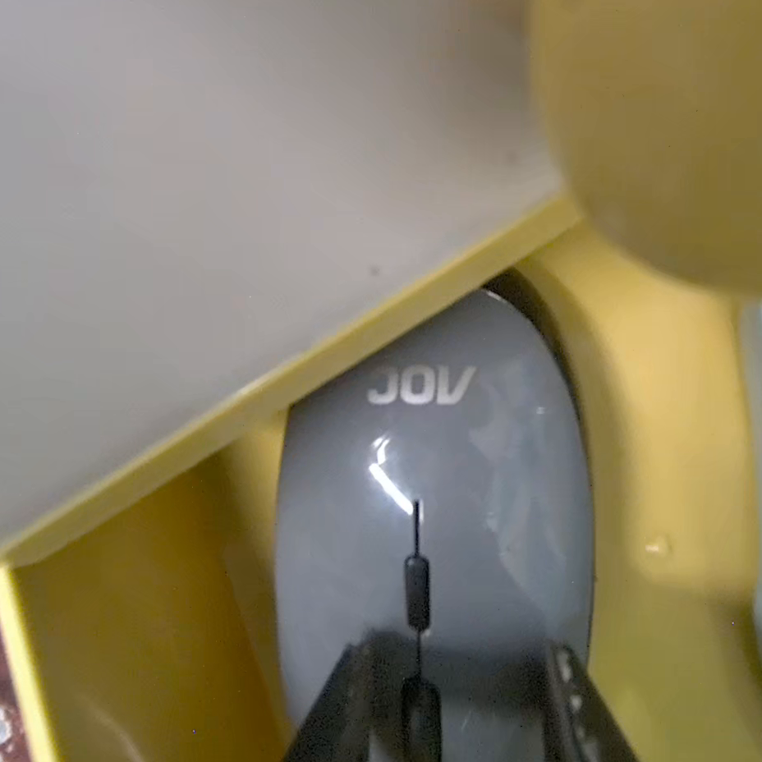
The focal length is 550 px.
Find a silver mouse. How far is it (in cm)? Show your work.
Pixel: (432, 493)
Opposite edges: (276, 571), (593, 571)
Size in pixels = 593 - 276 = 317 px
Real size ≈ 5.5 cm
Distance = focal length * real size / size in pixels = 550 * 5.5 / 317 = 9.5 cm
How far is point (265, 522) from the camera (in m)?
0.13
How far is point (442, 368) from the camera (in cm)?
9.7
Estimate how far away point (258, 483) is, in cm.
13.5
